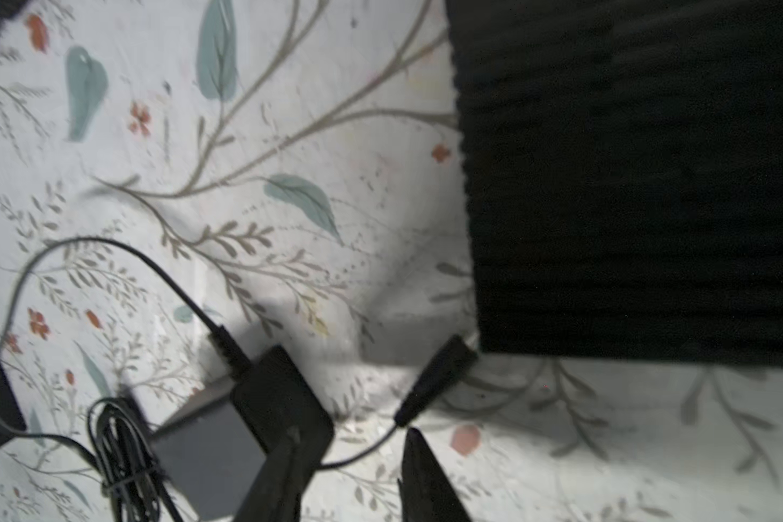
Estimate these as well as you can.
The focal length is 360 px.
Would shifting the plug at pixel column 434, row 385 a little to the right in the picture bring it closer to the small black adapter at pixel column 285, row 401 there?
no

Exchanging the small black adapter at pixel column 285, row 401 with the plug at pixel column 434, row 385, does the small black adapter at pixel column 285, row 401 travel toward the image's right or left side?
right

